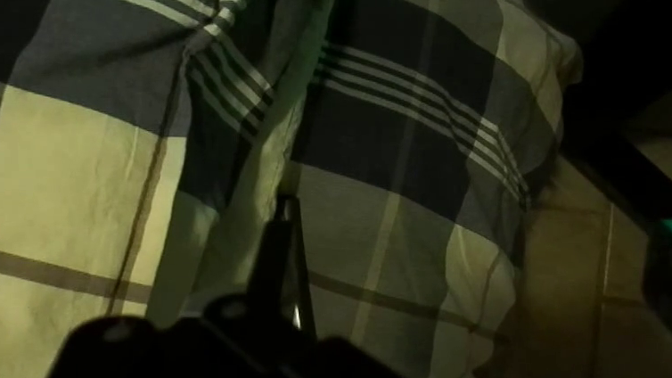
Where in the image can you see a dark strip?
[303,273]

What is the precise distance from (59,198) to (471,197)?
331 mm

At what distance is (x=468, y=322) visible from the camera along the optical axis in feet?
1.765

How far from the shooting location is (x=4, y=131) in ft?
0.984

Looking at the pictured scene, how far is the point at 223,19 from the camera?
13.23 inches

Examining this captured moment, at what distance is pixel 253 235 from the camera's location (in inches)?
17.52

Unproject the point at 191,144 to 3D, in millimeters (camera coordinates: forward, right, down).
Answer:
(344, -76, -23)

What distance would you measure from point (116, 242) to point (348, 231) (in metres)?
0.196

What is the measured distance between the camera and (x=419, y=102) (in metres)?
0.521

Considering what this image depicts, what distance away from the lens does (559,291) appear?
3.787 feet

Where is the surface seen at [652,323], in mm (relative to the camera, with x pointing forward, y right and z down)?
(1126, 545, 231)

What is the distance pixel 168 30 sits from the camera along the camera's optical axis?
33.0 centimetres

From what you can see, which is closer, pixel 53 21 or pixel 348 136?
pixel 53 21

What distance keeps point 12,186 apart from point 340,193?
23.5 centimetres

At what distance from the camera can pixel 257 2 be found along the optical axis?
1.187ft

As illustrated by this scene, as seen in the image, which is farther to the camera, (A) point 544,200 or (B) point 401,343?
(A) point 544,200

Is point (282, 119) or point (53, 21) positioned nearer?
point (53, 21)

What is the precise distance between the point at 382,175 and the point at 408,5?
0.499ft
